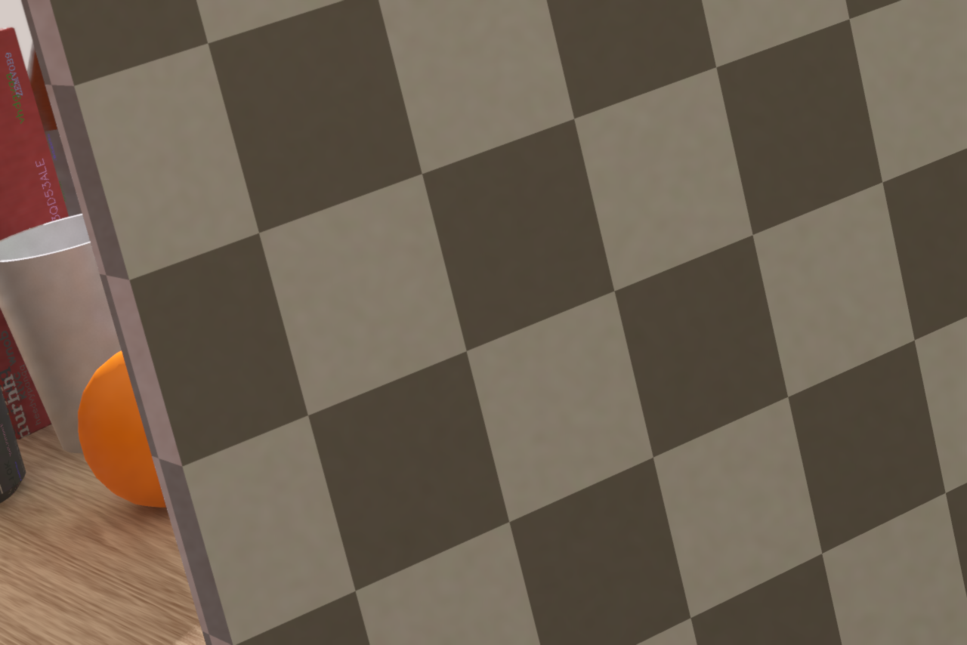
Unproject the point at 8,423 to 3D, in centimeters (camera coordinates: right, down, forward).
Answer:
(-22.8, 4.8, 121.5)

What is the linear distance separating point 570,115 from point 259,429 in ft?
0.432

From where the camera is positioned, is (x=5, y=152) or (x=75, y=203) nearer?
(x=5, y=152)

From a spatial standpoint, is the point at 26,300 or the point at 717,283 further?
the point at 26,300

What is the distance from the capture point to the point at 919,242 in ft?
2.654

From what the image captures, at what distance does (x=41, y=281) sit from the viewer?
4.008ft

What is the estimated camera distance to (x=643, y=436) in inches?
29.90

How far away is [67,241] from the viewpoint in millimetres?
1298

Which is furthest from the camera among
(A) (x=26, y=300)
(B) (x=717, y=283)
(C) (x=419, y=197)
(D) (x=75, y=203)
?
(D) (x=75, y=203)

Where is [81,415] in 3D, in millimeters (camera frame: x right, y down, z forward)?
(-178, 41, 1121)

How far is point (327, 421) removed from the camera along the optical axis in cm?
70.2

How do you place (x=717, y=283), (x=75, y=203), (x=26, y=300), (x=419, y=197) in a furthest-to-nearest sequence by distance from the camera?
(x=75, y=203) → (x=26, y=300) → (x=717, y=283) → (x=419, y=197)

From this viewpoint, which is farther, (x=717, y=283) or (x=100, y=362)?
(x=100, y=362)

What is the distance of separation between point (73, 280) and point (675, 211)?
530 millimetres

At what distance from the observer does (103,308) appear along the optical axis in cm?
123.1

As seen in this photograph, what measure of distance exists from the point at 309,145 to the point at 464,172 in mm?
50

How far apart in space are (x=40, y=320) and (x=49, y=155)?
12.8cm

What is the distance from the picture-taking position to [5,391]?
4.288ft

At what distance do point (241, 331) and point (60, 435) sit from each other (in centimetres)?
60.2

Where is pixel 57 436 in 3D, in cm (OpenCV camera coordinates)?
(-21.9, 5.9, 130.2)

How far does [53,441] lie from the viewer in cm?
129.5

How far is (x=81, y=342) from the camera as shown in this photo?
1.233 metres
